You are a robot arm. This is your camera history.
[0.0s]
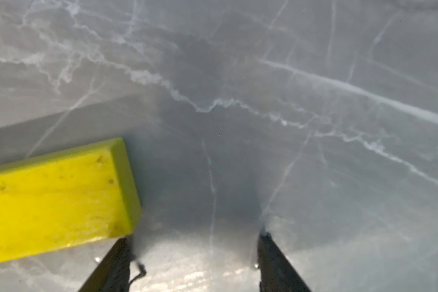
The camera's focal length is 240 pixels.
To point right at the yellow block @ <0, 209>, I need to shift 7 cm left and 2 cm up.
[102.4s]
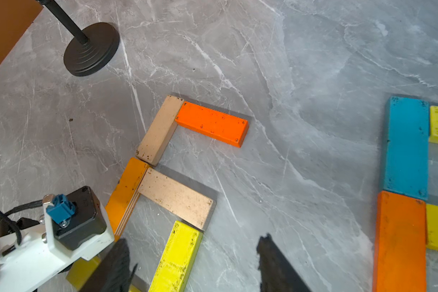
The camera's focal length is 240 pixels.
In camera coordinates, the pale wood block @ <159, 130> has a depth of 31 cm.
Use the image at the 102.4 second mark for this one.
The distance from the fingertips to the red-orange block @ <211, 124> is 20 cm.
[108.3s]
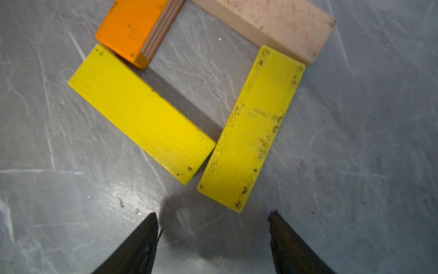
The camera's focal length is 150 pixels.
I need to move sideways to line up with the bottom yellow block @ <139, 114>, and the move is 4 cm left.
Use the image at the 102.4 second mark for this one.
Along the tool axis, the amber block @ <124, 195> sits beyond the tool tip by 15 cm.
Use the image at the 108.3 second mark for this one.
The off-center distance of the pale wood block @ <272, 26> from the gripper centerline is 3 cm right.
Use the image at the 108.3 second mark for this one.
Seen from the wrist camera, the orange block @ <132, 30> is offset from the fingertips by 5 cm left.
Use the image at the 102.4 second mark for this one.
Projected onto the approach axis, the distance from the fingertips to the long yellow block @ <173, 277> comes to 8 cm.
